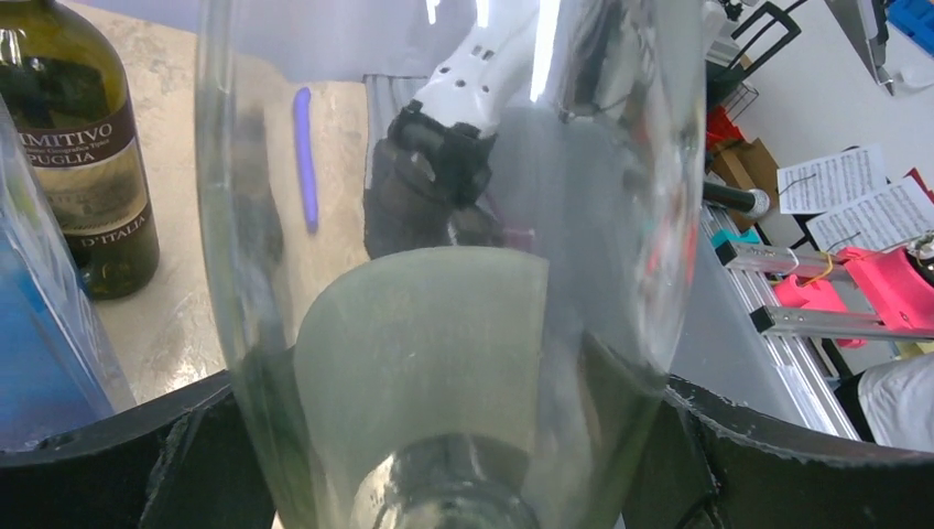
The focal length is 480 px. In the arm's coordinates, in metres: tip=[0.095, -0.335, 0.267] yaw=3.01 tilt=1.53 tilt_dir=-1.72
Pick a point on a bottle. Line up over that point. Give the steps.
Bottle: pixel (63, 76)
Spot straight below the gripper: (341, 518)
Error right in the image ≈ -0.189 m
Error up in the image ≈ 0.149 m
Image right, in the arm's axes = (cos(yaw), sin(yaw)) = (cos(3.01), sin(3.01)) = (-0.991, 0.131)
Image up, in the arm's axes = (-sin(yaw), cos(yaw)) = (-0.131, -0.991)
Move = error right × image right + error up × image up = -0.189 × (-0.991, 0.131) + 0.149 × (-0.131, -0.991) = (0.168, -0.172) m
Target = tip + move = (0.095, -0.335) + (0.168, -0.172) = (0.263, -0.507) m
Distance to move = √(0.168² + (-0.172)²) = 0.240 m
Lined up before the move (within 0.02 m)? 0.240 ≥ 0.02, so no
